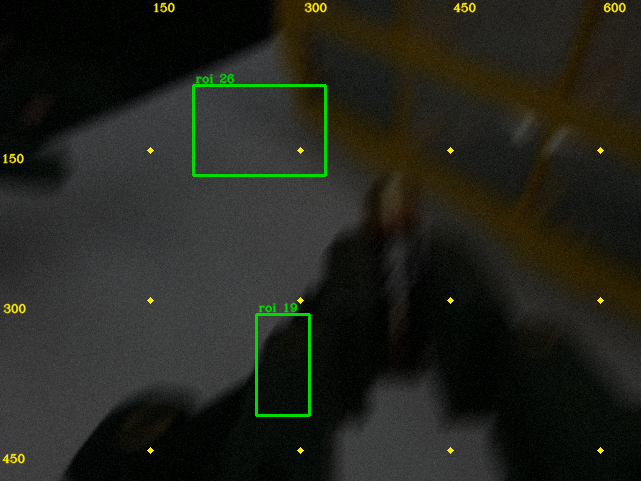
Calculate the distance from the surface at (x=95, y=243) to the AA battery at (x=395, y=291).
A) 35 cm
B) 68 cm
A

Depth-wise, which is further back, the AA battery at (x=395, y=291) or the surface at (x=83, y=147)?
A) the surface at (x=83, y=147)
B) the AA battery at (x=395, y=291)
A

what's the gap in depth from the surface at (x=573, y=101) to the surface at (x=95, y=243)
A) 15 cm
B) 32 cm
A

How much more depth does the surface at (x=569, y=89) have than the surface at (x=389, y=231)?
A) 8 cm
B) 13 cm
B

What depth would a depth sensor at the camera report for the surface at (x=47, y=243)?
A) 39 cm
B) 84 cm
A

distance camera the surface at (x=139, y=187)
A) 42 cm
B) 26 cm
A

